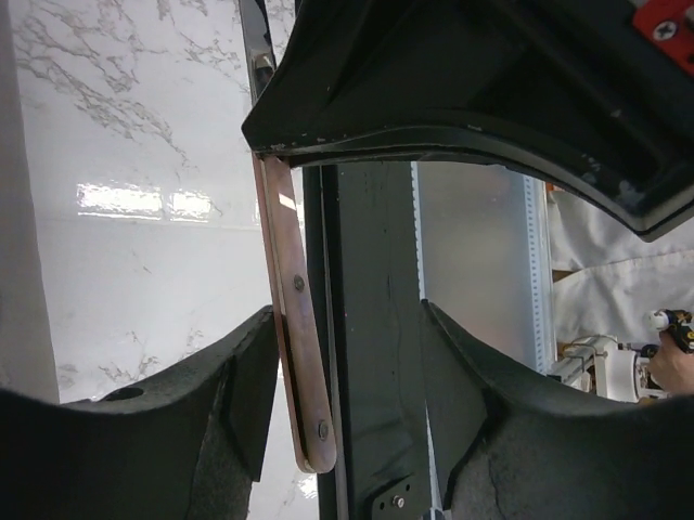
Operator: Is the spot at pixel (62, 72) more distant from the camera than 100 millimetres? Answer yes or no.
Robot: yes
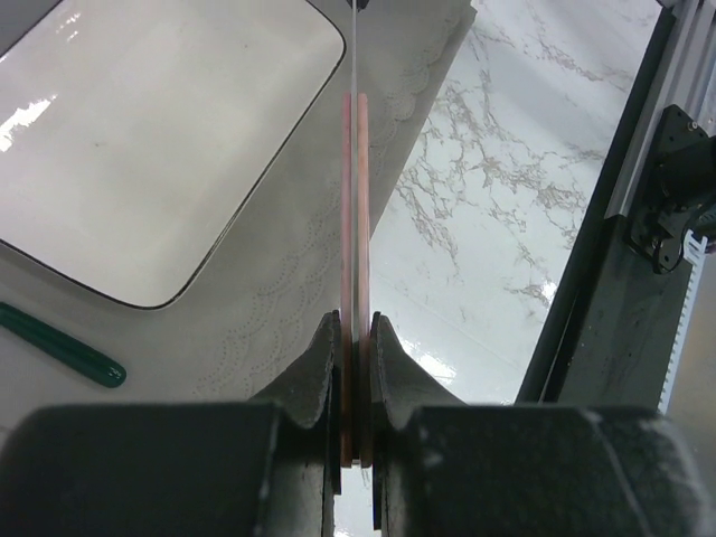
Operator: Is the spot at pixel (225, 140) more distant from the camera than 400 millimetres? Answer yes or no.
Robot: no
